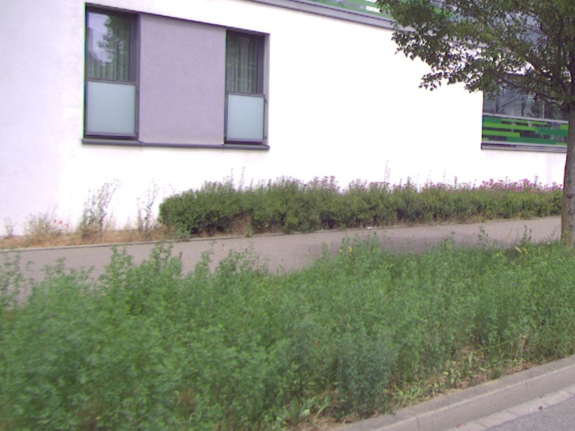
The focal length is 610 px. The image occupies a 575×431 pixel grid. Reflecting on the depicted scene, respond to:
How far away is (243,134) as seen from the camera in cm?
1263

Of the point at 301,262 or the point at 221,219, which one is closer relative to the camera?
the point at 301,262

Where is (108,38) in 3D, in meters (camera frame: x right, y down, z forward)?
(-3.20, -3.11, 11.55)

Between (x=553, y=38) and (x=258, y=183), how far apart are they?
736 cm

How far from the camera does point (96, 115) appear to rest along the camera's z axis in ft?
36.9

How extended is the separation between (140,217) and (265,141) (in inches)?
133

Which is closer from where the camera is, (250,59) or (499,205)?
(250,59)

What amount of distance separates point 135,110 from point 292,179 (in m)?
3.24

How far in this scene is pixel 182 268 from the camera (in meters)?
8.20

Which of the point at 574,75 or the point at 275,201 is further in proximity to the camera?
the point at 275,201

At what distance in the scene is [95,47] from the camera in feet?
37.4

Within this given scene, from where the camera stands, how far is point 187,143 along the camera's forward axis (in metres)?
11.9

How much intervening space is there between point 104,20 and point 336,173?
552 centimetres

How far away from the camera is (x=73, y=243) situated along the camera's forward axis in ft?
32.4

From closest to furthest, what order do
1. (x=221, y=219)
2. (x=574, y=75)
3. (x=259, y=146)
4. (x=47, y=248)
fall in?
(x=574, y=75) < (x=47, y=248) < (x=221, y=219) < (x=259, y=146)

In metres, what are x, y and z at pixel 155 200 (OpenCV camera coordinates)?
(-2.38, -0.29, 11.75)

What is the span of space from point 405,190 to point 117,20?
258 inches

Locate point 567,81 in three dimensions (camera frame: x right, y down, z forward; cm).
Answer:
(345, -159, 712)

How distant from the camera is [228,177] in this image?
41.0 ft

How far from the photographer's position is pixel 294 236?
11.2m

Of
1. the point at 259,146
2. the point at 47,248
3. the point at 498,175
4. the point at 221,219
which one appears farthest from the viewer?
the point at 498,175

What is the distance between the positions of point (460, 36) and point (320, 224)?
5.98 meters

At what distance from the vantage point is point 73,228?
36.5 ft
